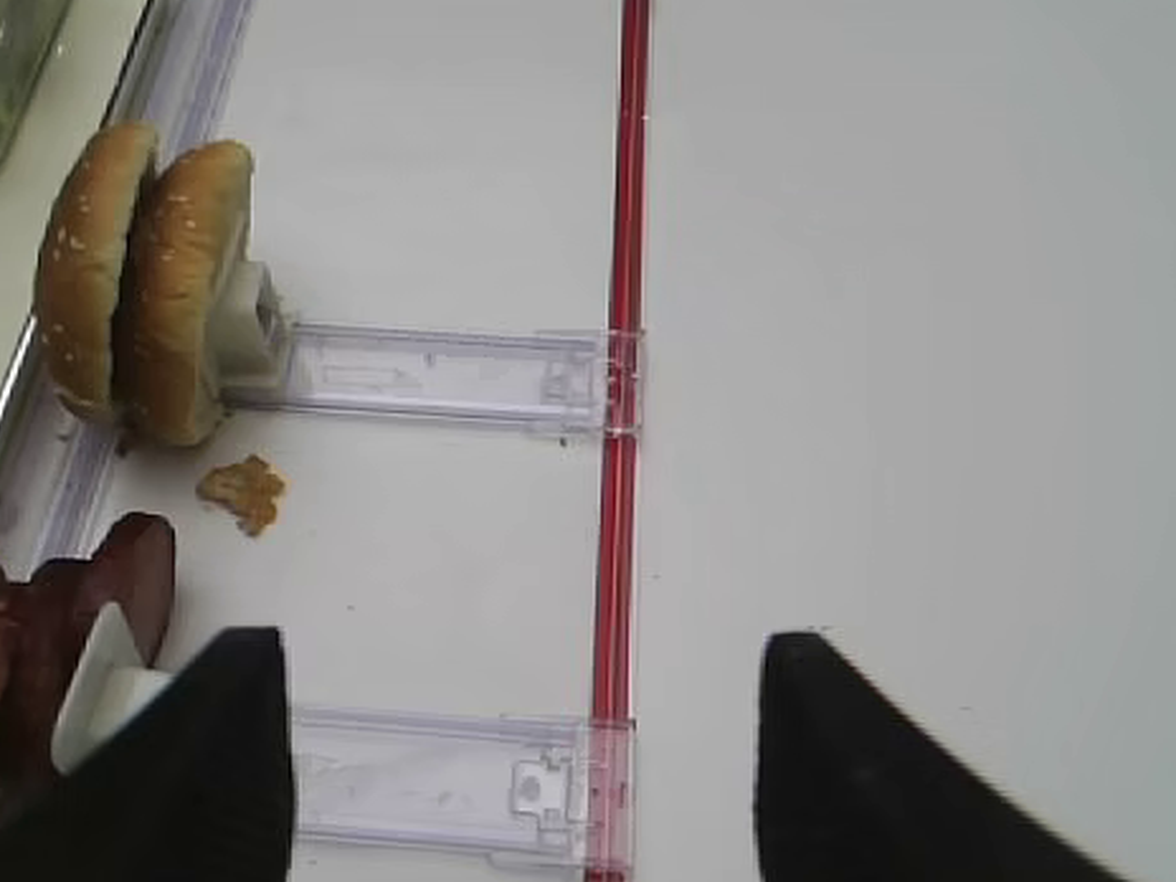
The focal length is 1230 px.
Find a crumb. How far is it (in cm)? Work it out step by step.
Location: (247, 487)
Edges: (219, 469), (277, 514)
Apparent size = sqrt((277 - 219)**2 + (514 - 469)**2) = 73 px
True size ~ 2.4 cm
Depth = focal length * true size / apparent size = 1230 * 2.4 / 73 = 40.4 cm
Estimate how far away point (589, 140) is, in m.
0.462
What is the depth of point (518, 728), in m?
0.335
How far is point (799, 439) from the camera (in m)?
0.388
